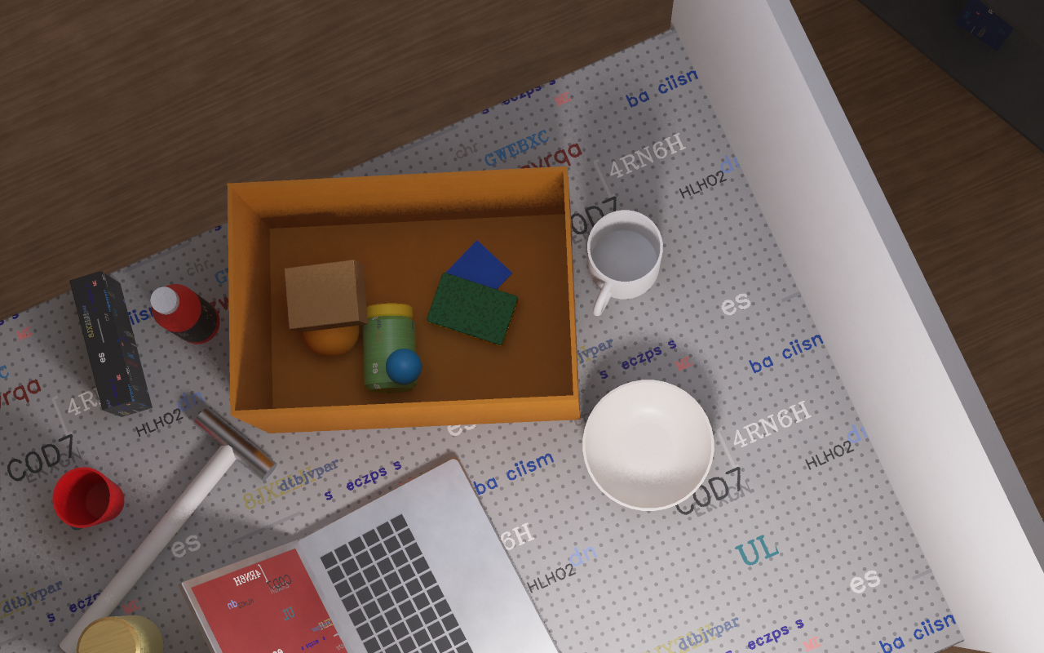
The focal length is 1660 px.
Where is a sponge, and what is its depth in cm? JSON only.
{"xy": [472, 310], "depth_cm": 201.0}
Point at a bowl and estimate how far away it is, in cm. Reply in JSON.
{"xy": [648, 445], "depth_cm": 200.7}
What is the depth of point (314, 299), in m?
1.94
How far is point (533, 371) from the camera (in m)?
2.03
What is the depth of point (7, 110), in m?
2.79
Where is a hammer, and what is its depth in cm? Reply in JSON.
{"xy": [176, 515], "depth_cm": 199.8}
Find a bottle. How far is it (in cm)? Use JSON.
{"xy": [184, 313], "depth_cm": 192.7}
